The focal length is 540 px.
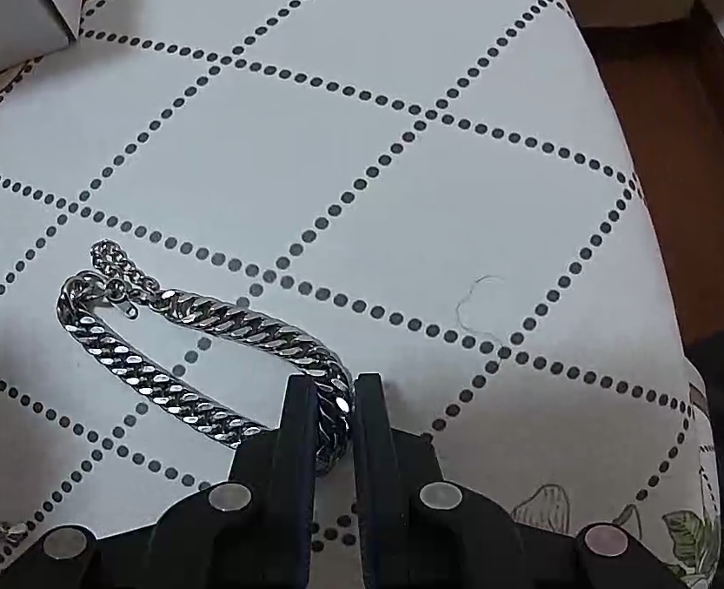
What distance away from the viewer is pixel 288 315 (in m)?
0.132

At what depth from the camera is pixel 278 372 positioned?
13.0cm

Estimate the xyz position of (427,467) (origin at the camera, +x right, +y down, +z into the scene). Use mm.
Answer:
(11, 28, 85)

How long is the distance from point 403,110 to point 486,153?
0.083ft

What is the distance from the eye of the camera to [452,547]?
68 mm

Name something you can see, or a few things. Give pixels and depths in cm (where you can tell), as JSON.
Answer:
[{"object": "patterned table", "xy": [425, 97], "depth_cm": 14.1}, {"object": "heavy silver chain", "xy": [233, 320]}]

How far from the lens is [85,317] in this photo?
0.131 m

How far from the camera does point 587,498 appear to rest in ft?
0.408

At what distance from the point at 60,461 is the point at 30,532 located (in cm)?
2.6

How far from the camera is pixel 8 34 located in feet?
0.416

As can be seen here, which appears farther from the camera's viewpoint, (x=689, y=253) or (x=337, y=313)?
(x=689, y=253)

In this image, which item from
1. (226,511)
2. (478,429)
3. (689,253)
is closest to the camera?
(226,511)

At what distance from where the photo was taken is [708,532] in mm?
124

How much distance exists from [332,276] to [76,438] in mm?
82

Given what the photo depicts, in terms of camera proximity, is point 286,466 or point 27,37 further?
point 27,37

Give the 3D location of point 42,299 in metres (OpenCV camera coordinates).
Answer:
(-0.089, 0.003, 0.131)

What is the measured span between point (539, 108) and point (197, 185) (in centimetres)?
9.8

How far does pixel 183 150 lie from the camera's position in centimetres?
13.9
